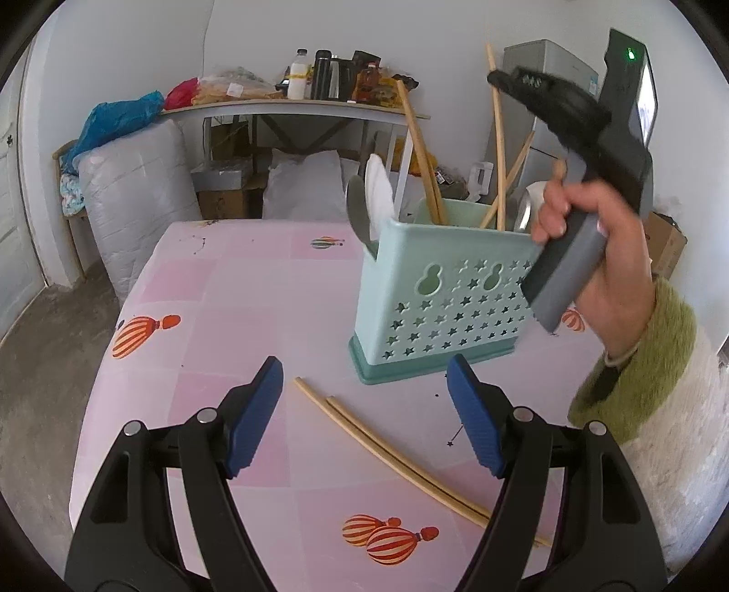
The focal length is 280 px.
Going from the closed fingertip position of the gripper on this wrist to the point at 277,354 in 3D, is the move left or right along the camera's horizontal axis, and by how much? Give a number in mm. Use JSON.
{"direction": "left", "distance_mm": 78}

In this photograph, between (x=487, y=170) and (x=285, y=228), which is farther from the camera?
(x=487, y=170)

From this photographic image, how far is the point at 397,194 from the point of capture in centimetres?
104.0

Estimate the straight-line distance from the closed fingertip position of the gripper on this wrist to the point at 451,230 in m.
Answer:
0.091

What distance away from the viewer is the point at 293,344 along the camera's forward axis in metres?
0.249

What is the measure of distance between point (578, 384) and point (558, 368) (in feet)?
0.116

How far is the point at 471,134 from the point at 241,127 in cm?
178.1

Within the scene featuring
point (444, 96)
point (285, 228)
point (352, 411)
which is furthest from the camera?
point (444, 96)

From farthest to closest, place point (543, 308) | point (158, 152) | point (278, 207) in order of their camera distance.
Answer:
point (278, 207) > point (158, 152) > point (543, 308)

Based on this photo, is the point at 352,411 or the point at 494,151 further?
the point at 494,151

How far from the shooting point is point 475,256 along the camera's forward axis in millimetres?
178

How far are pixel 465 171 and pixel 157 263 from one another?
2374mm

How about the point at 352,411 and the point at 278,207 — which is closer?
the point at 352,411

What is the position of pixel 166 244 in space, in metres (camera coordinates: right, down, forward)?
(-0.317, -0.073, 0.360)

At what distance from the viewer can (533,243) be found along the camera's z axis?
18.9 centimetres

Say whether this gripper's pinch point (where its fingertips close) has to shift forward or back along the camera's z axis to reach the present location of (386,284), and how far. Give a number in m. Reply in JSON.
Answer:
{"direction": "forward", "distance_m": 0.044}

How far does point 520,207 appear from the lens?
0.683 ft

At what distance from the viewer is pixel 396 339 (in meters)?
0.209

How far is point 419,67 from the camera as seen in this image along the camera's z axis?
1.610 metres

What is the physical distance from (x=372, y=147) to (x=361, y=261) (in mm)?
1760

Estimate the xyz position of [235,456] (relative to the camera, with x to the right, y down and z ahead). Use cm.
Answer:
(-3.6, 4.5, 6.0)

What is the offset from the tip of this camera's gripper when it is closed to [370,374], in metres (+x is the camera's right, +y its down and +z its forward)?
(0.004, 0.035, 0.092)

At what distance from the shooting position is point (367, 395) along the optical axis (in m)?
0.217

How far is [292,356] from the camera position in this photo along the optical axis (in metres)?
0.237

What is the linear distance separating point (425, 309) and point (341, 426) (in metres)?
0.106

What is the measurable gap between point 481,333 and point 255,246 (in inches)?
12.63

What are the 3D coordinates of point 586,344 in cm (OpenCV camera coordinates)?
(31.8, 8.0, 30.6)
